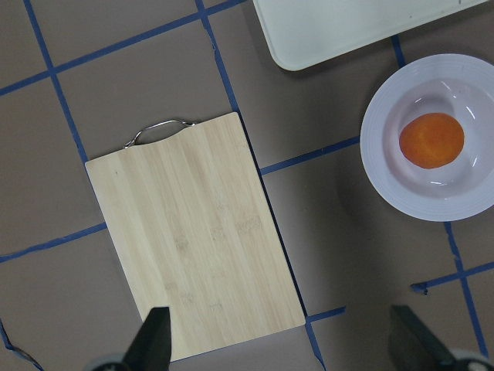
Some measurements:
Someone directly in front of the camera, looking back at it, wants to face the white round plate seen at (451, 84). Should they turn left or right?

Left

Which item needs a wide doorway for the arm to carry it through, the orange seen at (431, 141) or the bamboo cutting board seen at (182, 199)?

The bamboo cutting board

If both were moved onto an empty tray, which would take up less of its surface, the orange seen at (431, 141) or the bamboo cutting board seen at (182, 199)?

The orange

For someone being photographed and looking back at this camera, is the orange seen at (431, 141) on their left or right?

Left

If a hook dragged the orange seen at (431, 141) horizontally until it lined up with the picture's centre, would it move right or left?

Left

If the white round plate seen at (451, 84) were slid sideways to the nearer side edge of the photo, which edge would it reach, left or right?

Right

